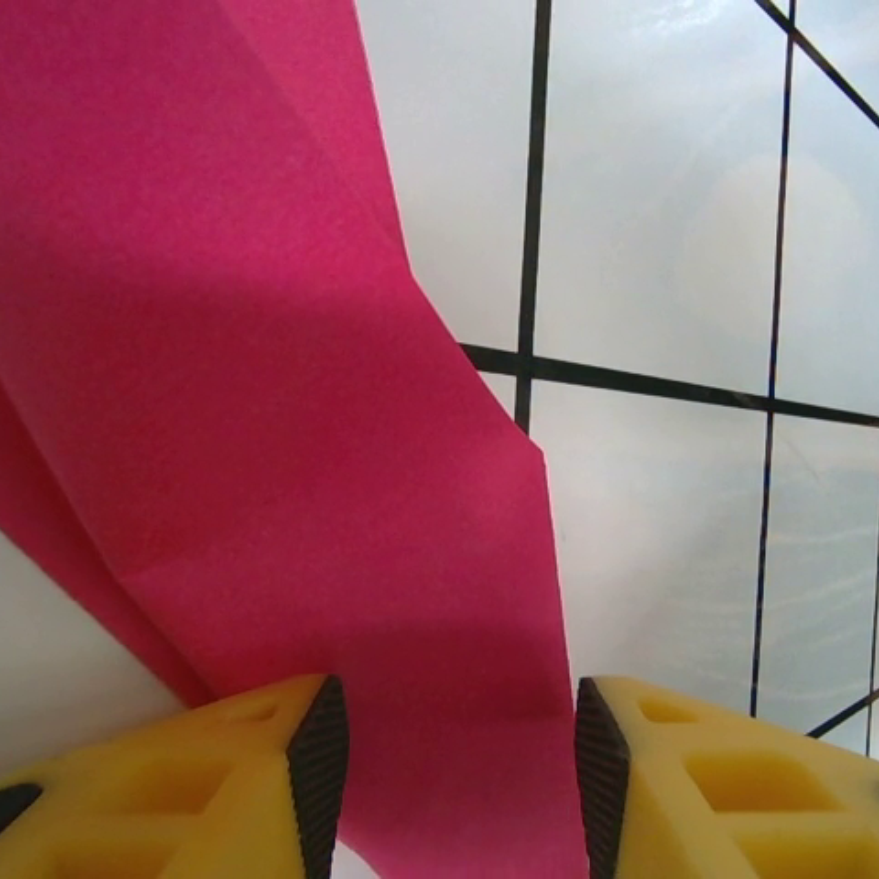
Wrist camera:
Reaching the pink paper @ (152, 224) means the fingers travel 32 millimetres left, 59 millimetres up and 9 millimetres forward.
